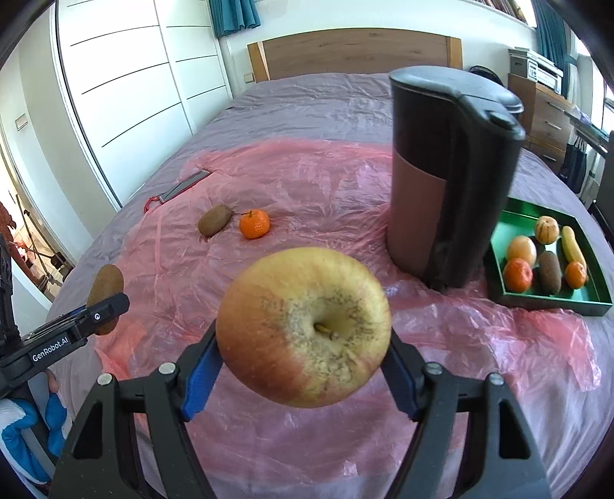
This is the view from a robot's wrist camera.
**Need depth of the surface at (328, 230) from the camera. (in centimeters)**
Somewhere near 33.9 cm.

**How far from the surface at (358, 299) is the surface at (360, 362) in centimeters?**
They're about 2.4 cm apart.

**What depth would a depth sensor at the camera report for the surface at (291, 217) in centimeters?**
Around 37.2 cm.

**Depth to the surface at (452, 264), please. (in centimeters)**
I'd estimate 15.9 cm.

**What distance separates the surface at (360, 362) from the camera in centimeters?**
It's roughly 7.9 cm from the lens.

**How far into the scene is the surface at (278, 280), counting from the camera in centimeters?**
Around 8.4 cm.

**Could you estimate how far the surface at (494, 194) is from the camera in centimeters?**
Its depth is about 9.8 cm.

